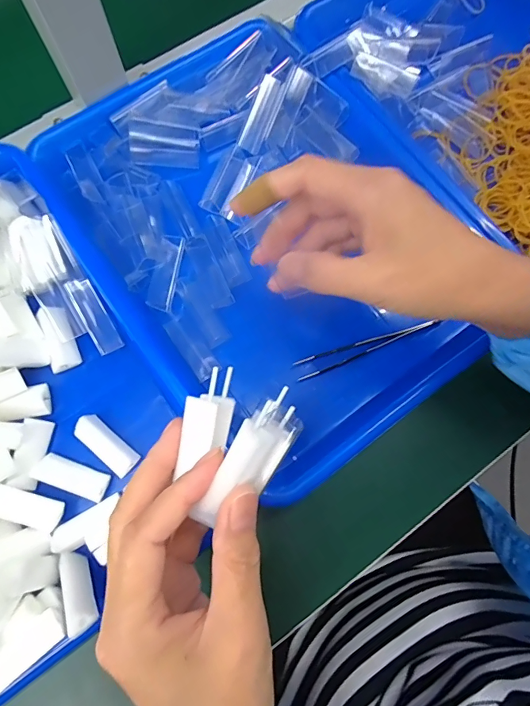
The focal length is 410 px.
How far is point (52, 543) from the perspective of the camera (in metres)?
0.256

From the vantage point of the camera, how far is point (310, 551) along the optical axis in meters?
0.347

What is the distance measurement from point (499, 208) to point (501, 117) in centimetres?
8.8

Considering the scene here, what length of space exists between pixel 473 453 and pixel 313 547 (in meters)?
0.152

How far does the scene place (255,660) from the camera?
0.572ft

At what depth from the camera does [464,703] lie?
21.1 cm

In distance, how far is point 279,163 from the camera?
340 millimetres

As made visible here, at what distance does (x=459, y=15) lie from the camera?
1.257ft

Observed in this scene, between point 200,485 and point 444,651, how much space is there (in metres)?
0.225

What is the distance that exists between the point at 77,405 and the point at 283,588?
0.213m

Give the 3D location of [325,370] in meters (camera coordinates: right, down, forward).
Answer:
(0.043, 0.013, 0.296)

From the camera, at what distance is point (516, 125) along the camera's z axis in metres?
0.344

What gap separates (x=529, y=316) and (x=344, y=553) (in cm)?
24.3

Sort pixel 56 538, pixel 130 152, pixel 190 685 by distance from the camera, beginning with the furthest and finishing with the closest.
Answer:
pixel 130 152, pixel 56 538, pixel 190 685

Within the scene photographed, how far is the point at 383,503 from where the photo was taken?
356 mm

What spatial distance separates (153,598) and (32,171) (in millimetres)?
303

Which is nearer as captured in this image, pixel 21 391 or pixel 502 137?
pixel 21 391

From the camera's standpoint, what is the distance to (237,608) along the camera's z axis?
0.572 ft

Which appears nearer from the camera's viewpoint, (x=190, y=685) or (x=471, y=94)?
(x=190, y=685)

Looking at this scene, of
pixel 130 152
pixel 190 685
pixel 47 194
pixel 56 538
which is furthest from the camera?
pixel 130 152

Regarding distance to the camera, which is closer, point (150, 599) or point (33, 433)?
point (150, 599)

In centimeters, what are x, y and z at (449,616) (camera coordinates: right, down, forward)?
(14.0, 20.1, 31.6)

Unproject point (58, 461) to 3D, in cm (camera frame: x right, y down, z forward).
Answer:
(-13.7, 7.2, 27.5)
